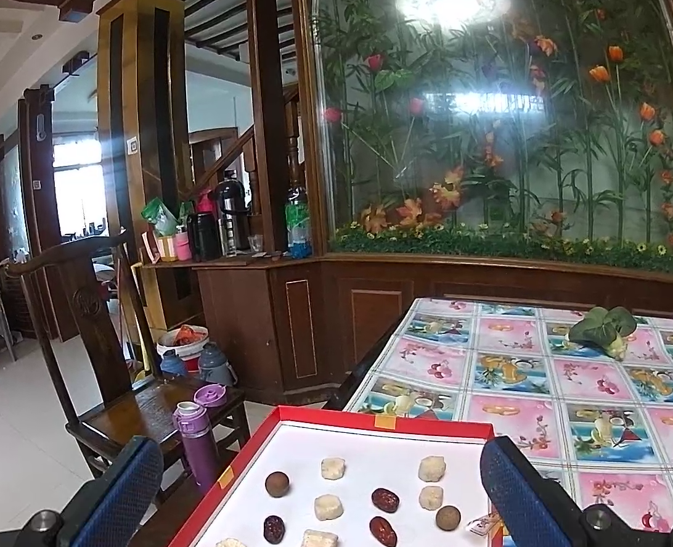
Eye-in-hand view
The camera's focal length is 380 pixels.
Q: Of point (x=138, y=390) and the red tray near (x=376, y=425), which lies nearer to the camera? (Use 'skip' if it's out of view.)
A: The red tray near (x=376, y=425).
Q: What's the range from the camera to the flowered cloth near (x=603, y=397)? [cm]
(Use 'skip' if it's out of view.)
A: 44.7 cm.
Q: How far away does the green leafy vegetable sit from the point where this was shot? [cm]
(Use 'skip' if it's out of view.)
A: 57.9 cm.
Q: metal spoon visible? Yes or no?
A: No.
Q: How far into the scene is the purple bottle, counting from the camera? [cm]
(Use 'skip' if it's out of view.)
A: 60.4 cm.
